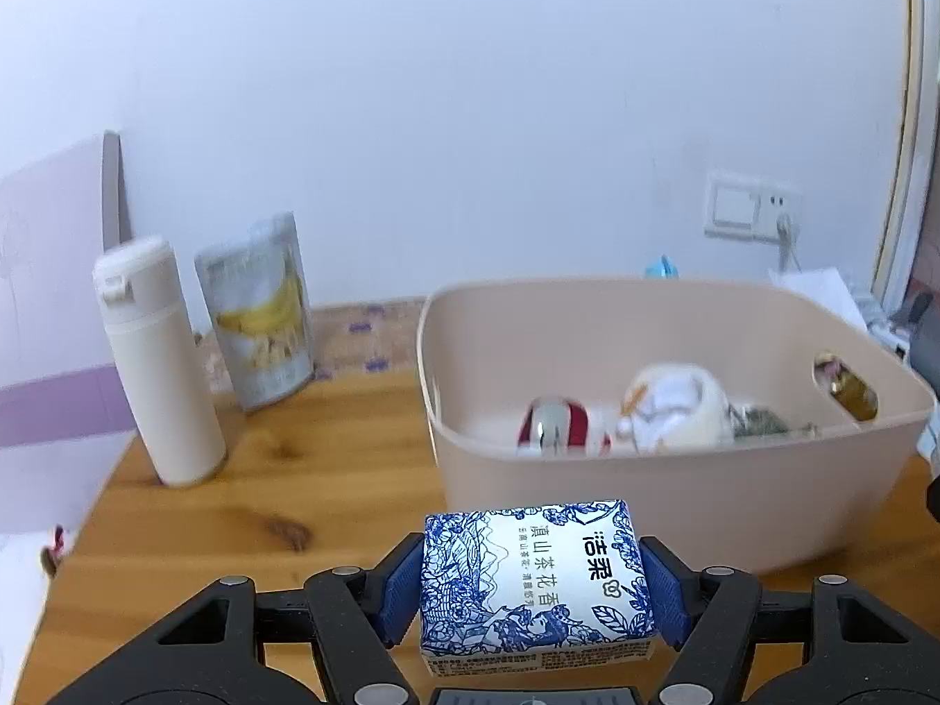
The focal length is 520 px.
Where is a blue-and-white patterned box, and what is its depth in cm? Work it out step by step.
Position in the image: (533, 586)
Opposite edges: (421, 597), (645, 579)
Size in the image = √((645 - 421)² + (597 - 579)²) = 225 px
Real size ≈ 5.6 cm
Depth = focal length · real size / size in the image = 520 · 5.6 / 225 = 12.9 cm
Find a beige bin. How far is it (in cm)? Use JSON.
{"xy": [761, 505], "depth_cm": 22.6}
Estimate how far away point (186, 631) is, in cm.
7.2
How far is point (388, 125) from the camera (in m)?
0.52
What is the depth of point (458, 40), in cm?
47.6
